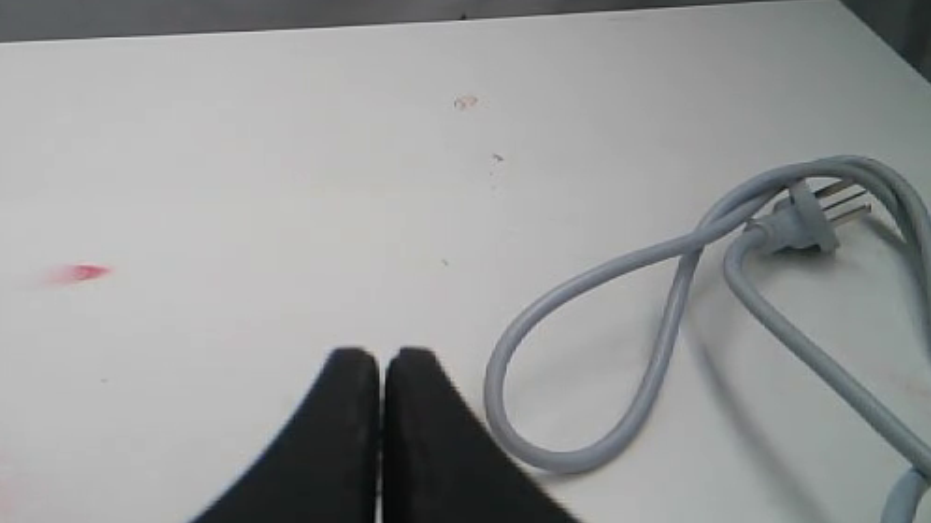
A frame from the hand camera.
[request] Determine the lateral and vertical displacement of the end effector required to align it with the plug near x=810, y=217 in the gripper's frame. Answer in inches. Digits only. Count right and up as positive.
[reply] +7.5, -2.9
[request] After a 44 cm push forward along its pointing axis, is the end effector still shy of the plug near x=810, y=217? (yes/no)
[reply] No.
